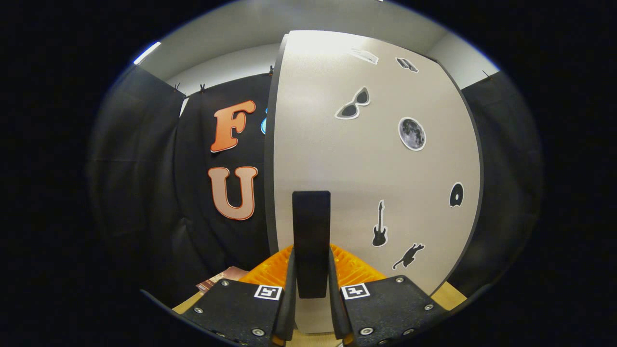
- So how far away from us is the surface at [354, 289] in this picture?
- 0.062 m
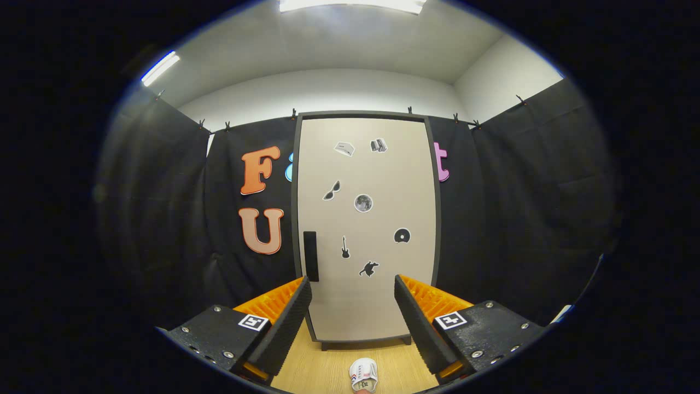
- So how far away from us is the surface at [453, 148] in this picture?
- 1.061 m
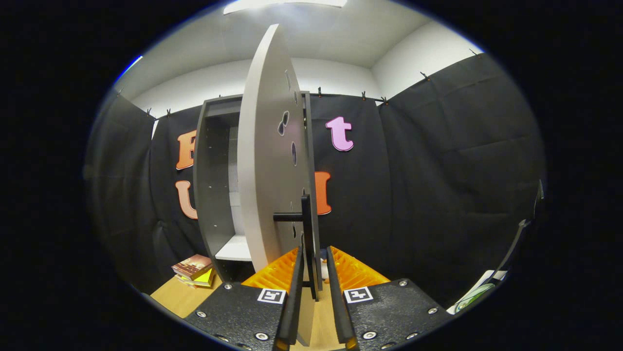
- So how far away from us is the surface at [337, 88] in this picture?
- 1.198 m
